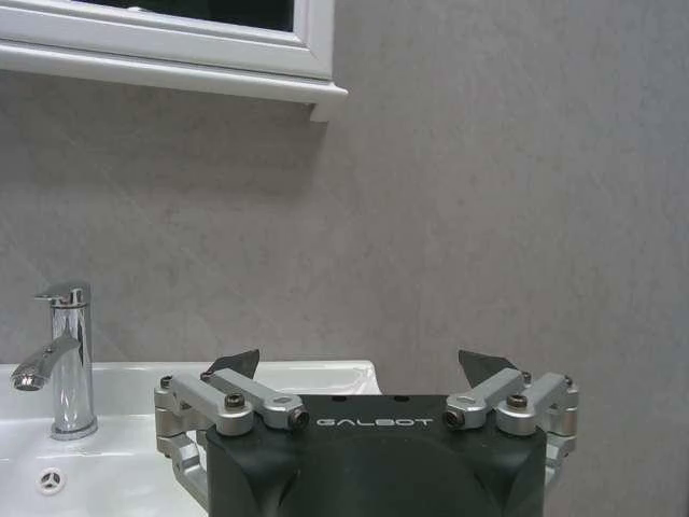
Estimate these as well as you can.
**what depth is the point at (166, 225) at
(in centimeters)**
59.7 cm

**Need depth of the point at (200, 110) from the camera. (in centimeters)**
59.3 cm

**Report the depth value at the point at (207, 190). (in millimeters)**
604 mm

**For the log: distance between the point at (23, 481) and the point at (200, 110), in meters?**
0.504 m

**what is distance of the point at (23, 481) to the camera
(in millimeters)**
469 mm

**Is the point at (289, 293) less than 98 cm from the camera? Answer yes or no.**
yes

